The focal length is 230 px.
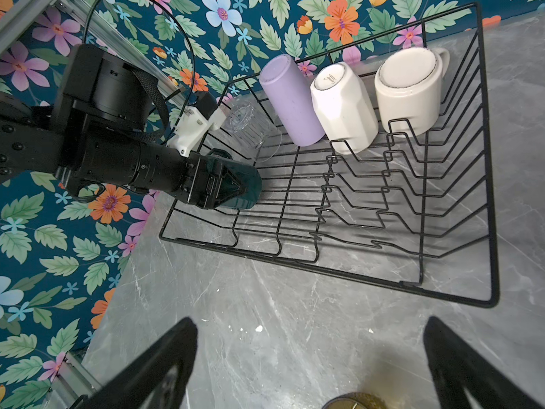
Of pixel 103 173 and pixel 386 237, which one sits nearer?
pixel 103 173

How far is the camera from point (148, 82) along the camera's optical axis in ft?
0.815

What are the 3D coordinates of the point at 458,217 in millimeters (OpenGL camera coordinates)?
(242, -16, -268)

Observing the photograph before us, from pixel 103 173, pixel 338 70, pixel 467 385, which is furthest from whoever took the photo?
pixel 338 70

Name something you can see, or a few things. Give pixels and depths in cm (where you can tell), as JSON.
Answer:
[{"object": "clear glass", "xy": [248, 123]}, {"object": "dark green mug", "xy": [245, 193], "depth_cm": 40.5}]

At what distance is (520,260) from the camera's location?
0.219m

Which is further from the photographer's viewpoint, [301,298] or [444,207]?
[301,298]

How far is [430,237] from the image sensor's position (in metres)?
0.278

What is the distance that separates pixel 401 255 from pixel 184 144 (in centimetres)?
32.9

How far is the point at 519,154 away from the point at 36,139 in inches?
20.27

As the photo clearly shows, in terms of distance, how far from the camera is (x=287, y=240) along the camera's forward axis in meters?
0.405

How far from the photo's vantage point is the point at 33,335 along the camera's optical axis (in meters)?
0.627

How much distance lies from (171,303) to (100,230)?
0.340 meters

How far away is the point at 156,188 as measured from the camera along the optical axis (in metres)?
0.308

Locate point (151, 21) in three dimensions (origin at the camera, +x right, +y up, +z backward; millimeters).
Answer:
(-292, 420, -601)

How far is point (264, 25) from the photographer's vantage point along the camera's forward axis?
49.6 centimetres

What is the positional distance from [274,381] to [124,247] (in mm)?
609

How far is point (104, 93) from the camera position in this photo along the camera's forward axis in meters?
0.236
